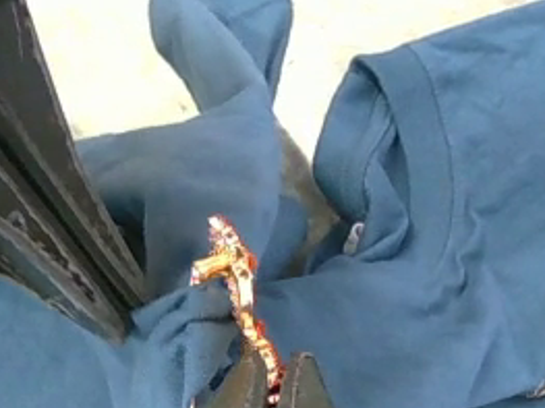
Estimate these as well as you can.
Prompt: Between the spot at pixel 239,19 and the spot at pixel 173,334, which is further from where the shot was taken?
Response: spot at pixel 239,19

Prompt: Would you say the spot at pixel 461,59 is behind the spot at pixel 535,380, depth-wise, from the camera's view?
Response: Yes.

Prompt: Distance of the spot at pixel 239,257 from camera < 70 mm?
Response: No.

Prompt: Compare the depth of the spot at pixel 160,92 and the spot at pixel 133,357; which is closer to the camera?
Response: spot at pixel 133,357

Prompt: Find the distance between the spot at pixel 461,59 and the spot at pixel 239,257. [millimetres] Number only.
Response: 222

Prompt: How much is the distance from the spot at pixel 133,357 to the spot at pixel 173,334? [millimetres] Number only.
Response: 16

